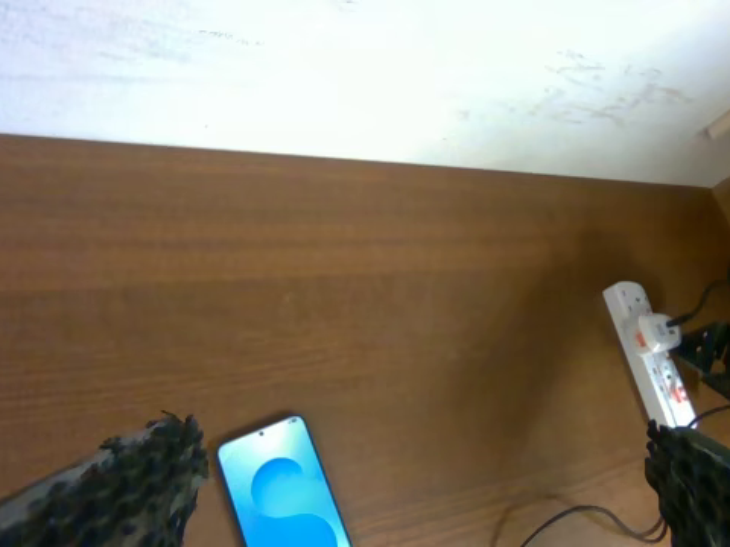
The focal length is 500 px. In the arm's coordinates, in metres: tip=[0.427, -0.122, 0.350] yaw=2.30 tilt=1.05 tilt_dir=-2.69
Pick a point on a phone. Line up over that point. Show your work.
Phone: pixel (288, 515)
Spot straight below the gripper: (232, 530)
Offset right in the image ≈ 0.040 m
Offset up in the image ≈ 0.011 m
Image right, in the arm's axes = (cos(yaw), sin(yaw)) = (cos(2.30), sin(2.30)) = (-0.666, 0.746)
Image up, in the arm's axes = (-sin(yaw), cos(yaw)) = (-0.746, -0.666)
Move = offset right × image right + offset up × image up = 0.040 × (-0.666, 0.746) + 0.011 × (-0.746, -0.666) = (-0.035, 0.023) m
New position = tip + move = (0.427, -0.122) + (-0.035, 0.023) = (0.392, -0.099) m
Length of the move = √((-0.035)² + 0.023²) = 0.042 m
Lined up to begin with (within 0.02 m)? 0.042 ≥ 0.02, so no
